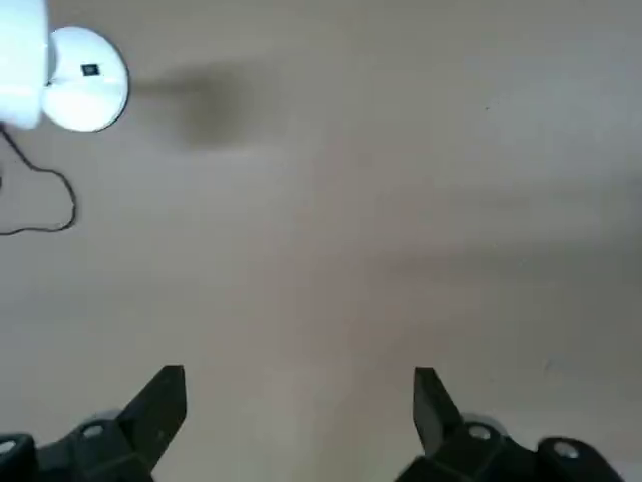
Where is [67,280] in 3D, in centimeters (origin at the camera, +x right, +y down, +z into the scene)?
(-41.0, 5.5, 62.0)

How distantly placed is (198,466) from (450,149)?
2.191 feet

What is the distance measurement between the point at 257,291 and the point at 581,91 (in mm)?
539

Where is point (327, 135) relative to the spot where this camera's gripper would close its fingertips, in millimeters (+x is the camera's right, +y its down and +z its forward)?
(15, -209, 399)

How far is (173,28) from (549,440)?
62.5 cm

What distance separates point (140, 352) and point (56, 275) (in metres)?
0.182

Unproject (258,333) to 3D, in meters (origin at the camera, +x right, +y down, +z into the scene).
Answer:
(-0.103, 0.139, 0.619)

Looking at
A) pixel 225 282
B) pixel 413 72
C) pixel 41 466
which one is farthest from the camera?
pixel 225 282

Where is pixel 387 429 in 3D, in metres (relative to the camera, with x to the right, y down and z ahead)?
(0.107, 0.301, 0.639)

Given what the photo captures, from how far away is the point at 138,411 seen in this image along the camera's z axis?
108mm

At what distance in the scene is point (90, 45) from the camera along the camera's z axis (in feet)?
1.742

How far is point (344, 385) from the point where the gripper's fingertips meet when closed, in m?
0.504

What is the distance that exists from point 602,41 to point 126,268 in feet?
2.463

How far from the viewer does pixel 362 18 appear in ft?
1.713

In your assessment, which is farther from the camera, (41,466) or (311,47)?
(311,47)

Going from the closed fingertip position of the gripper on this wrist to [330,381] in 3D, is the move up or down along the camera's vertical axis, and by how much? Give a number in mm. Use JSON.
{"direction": "down", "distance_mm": 167}

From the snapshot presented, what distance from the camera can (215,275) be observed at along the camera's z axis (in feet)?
1.984

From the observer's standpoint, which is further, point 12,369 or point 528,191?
point 12,369

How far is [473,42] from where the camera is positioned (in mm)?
520

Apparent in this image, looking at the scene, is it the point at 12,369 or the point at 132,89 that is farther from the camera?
the point at 12,369

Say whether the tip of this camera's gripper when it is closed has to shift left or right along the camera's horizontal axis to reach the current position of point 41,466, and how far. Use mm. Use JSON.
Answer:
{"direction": "left", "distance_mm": 59}

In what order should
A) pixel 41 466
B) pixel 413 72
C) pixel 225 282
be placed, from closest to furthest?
pixel 41 466 → pixel 413 72 → pixel 225 282

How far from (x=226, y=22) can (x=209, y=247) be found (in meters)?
0.319

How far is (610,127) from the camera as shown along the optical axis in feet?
1.736

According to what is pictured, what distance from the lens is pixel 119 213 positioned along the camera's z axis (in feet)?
1.949

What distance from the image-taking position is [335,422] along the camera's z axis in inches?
25.25

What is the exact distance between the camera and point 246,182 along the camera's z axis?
57.4 centimetres
